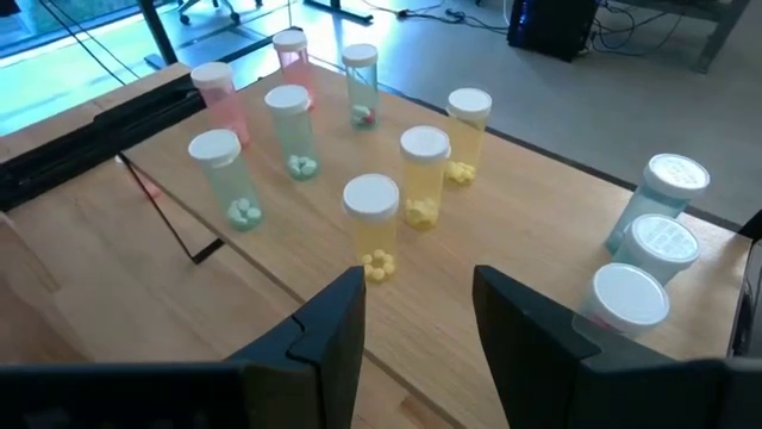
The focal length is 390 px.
Question: Are the robot's fingers to the right of the pink bottle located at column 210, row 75? Format: JSON
Answer: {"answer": true}

Question: The location of the white cap located at column 372, row 192: how do I move the pink bottle located at column 210, row 75 there, using the camera's left/right, up/down and forward/back? [inches] Count left and down and forward as positive. Format: JSON
Answer: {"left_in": -4.5, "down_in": 3.3, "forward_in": -3.2}

